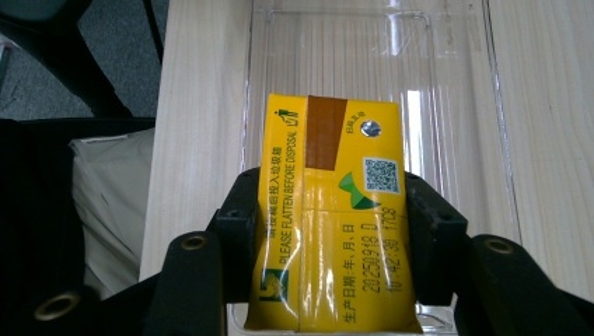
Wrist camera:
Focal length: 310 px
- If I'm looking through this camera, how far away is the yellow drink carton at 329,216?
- 0.082 meters.
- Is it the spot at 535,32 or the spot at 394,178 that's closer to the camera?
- The spot at 394,178.
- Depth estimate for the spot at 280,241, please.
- 0.081 meters.
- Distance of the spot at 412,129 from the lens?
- 0.260 meters.
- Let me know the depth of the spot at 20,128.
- 0.360 meters.
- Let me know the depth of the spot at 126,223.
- 0.320 meters.
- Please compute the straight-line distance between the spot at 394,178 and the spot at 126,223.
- 0.316 meters.
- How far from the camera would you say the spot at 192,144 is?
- 0.257 meters.
